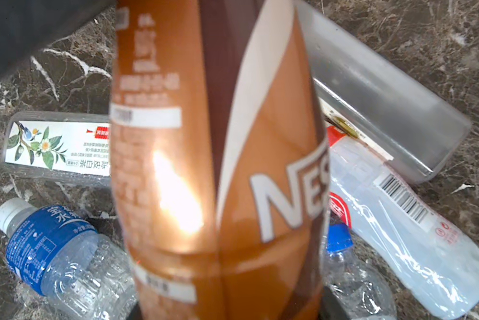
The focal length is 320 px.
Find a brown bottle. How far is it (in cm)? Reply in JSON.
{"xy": [220, 179], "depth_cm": 5.7}
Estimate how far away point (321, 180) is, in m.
0.07
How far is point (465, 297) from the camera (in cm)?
20.4
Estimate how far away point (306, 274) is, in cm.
6.6
